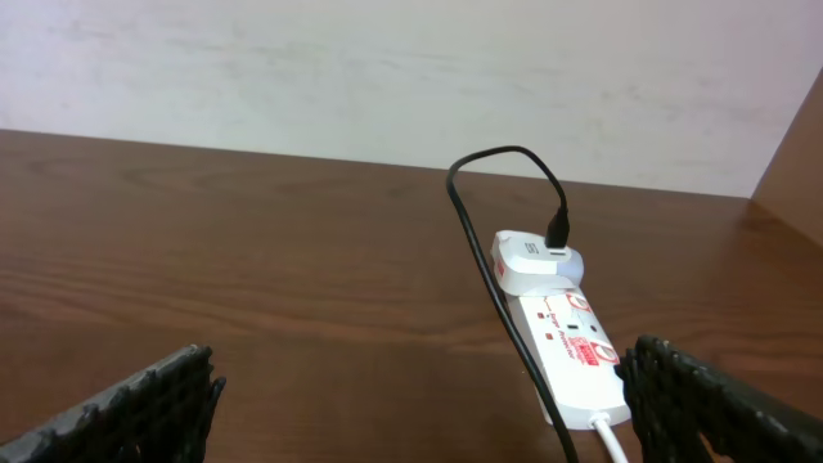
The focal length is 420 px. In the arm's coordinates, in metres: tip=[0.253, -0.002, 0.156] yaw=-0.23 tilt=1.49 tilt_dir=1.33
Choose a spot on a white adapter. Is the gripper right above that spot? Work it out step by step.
White adapter: at (534, 261)
Going straight down, the gripper lands: below the picture
Offset right in the picture ≈ 0.113 m
Offset up in the picture ≈ 0.223 m
Picture right, in the arm's axes = (cos(yaw), sin(yaw)) = (cos(-0.23), sin(-0.23)) = (0.974, -0.228)
Picture up, in the arm's axes = (-sin(yaw), cos(yaw)) = (0.228, 0.974)
Move = offset right × picture right + offset up × picture up = 0.113 × (0.974, -0.228) + 0.223 × (0.228, 0.974) = (0.161, 0.191) m
Target = tip + move = (0.253, -0.002) + (0.161, 0.191) = (0.414, 0.189) m
Length of the move = √(0.161² + 0.191²) = 0.250 m
Lined up (within 0.02 m)? 0.250 ≥ 0.02, so no
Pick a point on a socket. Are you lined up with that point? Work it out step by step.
Socket: at (575, 346)
Going straight down, the gripper lands: below the picture
Offset right in the picture ≈ 0.136 m
Offset up in the picture ≈ 0.161 m
Picture right, in the arm's axes = (cos(yaw), sin(yaw)) = (cos(-0.23), sin(-0.23)) = (0.974, -0.228)
Picture up, in the arm's axes = (-sin(yaw), cos(yaw)) = (0.228, 0.974)
Move = offset right × picture right + offset up × picture up = 0.136 × (0.974, -0.228) + 0.161 × (0.228, 0.974) = (0.169, 0.126) m
Target = tip + move = (0.253, -0.002) + (0.169, 0.126) = (0.422, 0.124) m
Length of the move = √(0.169² + 0.126²) = 0.211 m
Lined up (within 0.02 m)? 0.211 ≥ 0.02, so no
